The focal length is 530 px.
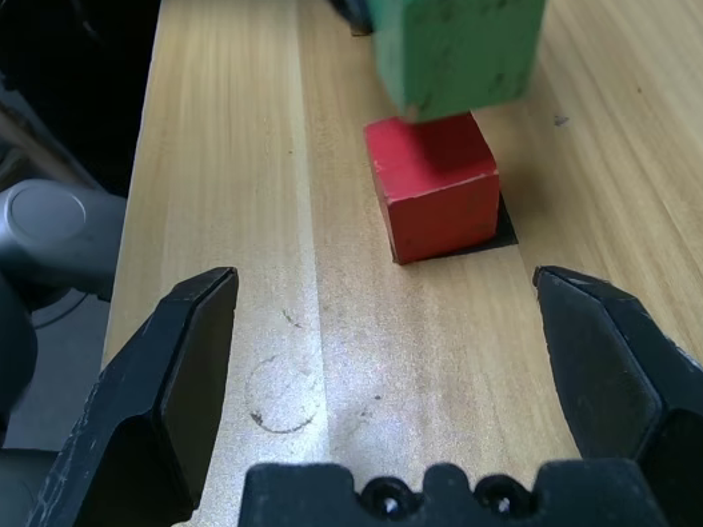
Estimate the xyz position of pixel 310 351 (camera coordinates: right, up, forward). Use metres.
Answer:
(-0.015, -0.033, 0.195)

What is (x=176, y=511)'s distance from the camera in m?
0.091

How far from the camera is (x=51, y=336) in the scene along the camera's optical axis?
1.036 metres

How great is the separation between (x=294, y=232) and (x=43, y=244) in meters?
0.291

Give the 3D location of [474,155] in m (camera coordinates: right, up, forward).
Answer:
(0.042, 0.037, 0.182)

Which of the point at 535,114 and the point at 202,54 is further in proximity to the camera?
the point at 202,54

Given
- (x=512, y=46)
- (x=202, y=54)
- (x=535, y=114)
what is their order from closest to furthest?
(x=512, y=46) < (x=535, y=114) < (x=202, y=54)

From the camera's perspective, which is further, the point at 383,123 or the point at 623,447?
the point at 383,123

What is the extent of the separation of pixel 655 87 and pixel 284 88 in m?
0.176

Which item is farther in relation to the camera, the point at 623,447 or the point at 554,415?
the point at 554,415

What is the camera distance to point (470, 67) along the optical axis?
0.148 m

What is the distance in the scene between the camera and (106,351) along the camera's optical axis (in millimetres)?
208

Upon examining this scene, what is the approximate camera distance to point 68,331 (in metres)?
1.036

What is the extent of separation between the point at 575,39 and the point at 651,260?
13.0cm

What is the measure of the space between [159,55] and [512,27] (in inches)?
9.41

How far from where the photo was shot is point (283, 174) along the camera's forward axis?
24.4 cm

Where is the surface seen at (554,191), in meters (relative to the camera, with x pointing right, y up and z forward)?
(0.082, 0.029, 0.216)

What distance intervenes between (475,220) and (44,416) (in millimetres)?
1010

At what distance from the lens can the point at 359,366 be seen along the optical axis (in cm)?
18.9

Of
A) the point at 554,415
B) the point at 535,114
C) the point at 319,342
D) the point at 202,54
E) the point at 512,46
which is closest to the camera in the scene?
the point at 512,46

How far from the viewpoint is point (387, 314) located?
0.198 m

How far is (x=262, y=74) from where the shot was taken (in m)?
0.286

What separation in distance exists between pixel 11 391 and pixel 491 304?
35.3 cm
